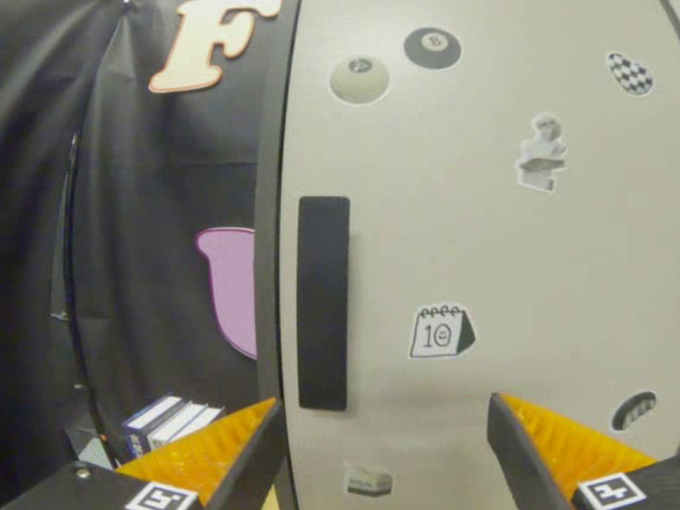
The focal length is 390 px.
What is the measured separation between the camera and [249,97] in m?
0.688

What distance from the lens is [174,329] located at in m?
0.708

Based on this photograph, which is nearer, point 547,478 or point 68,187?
point 547,478

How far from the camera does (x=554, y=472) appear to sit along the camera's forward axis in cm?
8.0

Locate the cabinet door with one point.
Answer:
(559, 284)

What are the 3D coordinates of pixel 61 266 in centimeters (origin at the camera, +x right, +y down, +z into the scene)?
(-61.4, 2.9, 69.5)

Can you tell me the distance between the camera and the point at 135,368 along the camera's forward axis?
0.712 meters

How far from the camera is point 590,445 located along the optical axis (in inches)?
3.54

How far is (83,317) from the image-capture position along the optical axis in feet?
2.303

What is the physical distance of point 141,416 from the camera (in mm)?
498

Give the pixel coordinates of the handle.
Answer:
(323, 303)

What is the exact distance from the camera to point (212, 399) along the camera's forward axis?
70.1cm

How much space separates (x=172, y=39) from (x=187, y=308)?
2.198ft

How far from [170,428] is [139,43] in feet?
2.977

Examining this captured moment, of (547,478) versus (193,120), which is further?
(193,120)

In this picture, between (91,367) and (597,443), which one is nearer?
(597,443)

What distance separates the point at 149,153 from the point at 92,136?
0.581 ft

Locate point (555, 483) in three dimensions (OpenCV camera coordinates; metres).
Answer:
(0.053, 0.069, 0.073)

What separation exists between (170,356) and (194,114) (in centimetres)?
54.8
